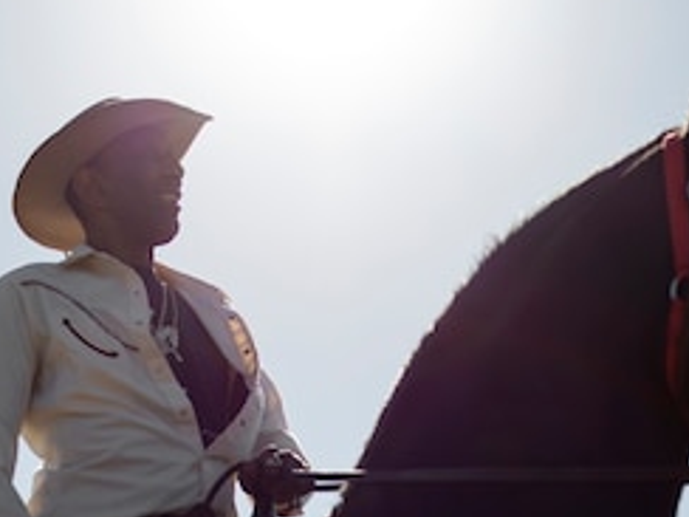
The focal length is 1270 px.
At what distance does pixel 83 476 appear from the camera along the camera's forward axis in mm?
4097

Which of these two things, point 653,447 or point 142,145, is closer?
point 653,447

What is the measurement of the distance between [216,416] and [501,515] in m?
1.59

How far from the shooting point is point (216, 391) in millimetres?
4603

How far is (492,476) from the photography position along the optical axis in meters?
3.20

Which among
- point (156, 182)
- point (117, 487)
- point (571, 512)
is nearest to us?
point (571, 512)

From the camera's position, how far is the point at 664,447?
10.7 feet

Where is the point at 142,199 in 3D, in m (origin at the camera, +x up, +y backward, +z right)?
(0.22, -4.80, -0.75)

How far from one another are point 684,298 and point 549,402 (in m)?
0.43

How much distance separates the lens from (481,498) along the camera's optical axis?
324 centimetres

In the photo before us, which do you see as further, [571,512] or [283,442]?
[283,442]

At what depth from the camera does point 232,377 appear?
4.72 metres

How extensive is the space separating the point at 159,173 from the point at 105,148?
0.24 meters

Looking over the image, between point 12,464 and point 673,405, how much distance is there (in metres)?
2.04

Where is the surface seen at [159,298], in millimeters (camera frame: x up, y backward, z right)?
(-147, -4688, -678)

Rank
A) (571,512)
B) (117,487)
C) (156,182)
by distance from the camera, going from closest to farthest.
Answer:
(571,512) < (117,487) < (156,182)

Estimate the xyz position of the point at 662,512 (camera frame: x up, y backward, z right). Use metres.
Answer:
(-0.65, -3.20, 0.81)

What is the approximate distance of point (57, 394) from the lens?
4197 mm

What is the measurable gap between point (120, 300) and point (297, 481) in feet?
3.33

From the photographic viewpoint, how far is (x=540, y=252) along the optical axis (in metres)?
3.53

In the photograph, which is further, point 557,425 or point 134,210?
point 134,210

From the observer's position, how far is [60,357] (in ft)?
14.0

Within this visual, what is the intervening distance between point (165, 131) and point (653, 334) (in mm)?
2348
